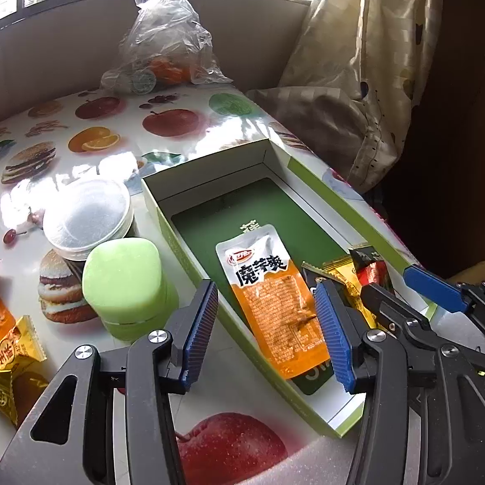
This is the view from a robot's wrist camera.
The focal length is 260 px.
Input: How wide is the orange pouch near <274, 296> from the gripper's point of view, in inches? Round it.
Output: 2 inches
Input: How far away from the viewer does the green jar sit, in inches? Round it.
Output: 5 inches
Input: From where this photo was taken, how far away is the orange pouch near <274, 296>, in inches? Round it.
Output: 7 inches
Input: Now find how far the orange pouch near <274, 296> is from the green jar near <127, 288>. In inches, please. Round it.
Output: 4 inches
